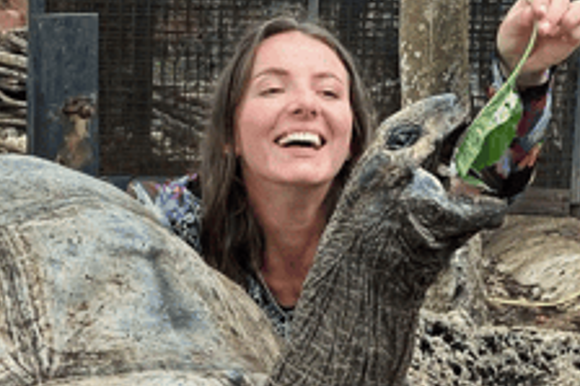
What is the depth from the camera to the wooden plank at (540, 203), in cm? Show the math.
Edges: (512, 205), (570, 207)
Real span across the line of sight ≈ 33.3 cm
Span in pixels = √((570 − 512)² + (207 − 205)²) = 58 px
Focal length ≈ 1750 px
Distance = focal length × real span ÷ span in pixels = 1750 × 33.3 ÷ 58 = 1004.7 cm
